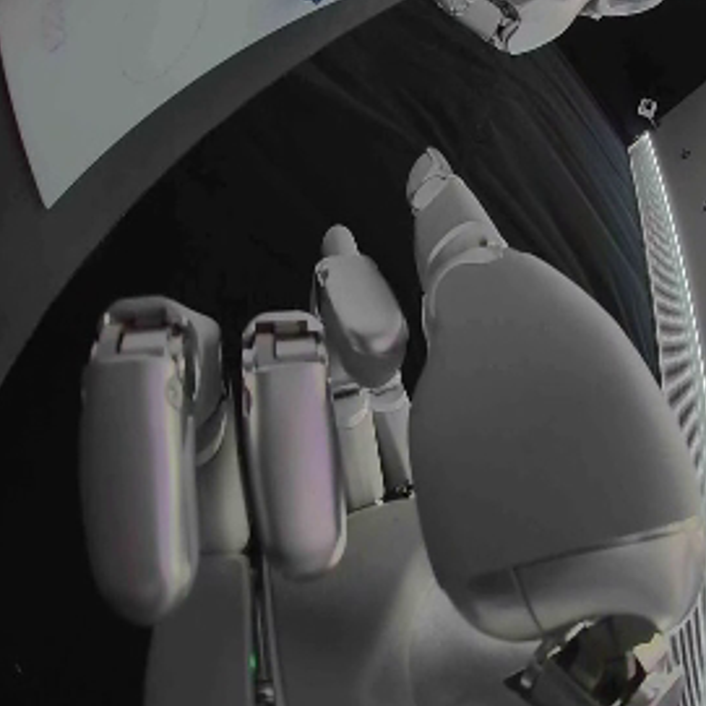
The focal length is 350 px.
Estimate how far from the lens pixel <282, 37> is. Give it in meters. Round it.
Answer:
The camera's distance to pixel <282, 37> comes out to 0.32 meters.
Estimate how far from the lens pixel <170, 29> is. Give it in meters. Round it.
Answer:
The camera's distance to pixel <170, 29> comes out to 0.17 meters.
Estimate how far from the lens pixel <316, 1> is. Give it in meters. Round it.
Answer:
The camera's distance to pixel <316, 1> comes out to 0.25 meters.
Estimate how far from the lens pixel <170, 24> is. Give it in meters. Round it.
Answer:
The camera's distance to pixel <170, 24> comes out to 0.16 meters.
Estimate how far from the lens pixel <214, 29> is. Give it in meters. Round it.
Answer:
The camera's distance to pixel <214, 29> comes out to 0.20 meters.
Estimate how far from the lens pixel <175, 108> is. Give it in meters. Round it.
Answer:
The camera's distance to pixel <175, 108> comes out to 0.25 meters.
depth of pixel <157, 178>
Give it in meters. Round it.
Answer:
The distance from the camera to pixel <157, 178> is 0.29 meters.
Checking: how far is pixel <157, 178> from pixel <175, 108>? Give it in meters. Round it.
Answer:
The 3D distance between pixel <157, 178> and pixel <175, 108> comes to 0.06 meters.
